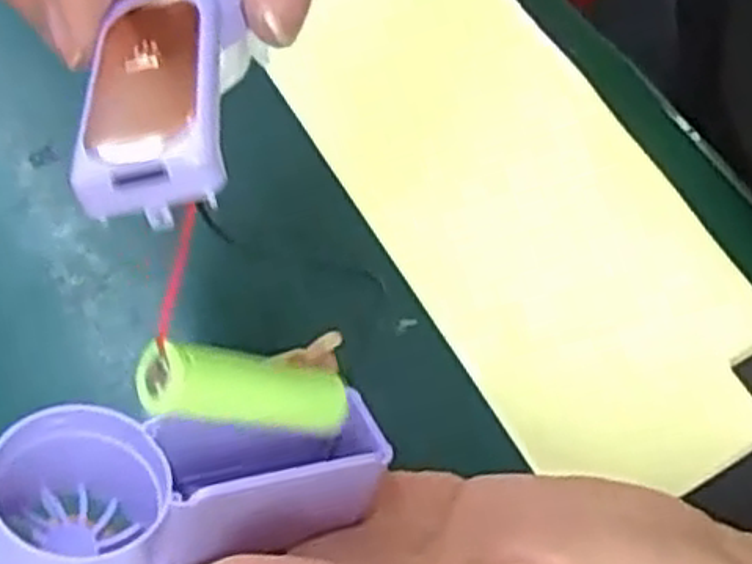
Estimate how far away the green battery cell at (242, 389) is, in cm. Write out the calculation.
Edge pixels: (135, 376), (349, 401)
Real size: about 4.5 cm
Apparent size = sqrt((349 - 135)^2 + (401 - 376)^2) = 215 px
Focal length: about 960 px
Distance from the camera = focal length * real size / apparent size = 960 * 4.5 / 215 = 20.1 cm
